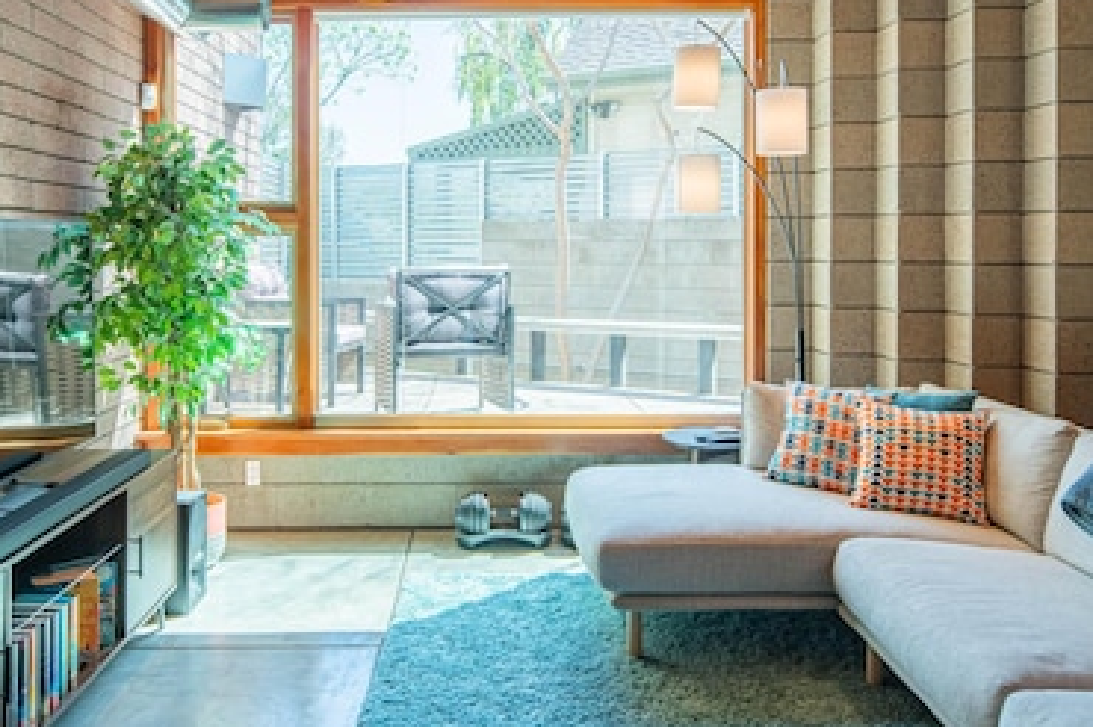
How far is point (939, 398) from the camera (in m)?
3.377
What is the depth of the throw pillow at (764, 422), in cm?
368.5
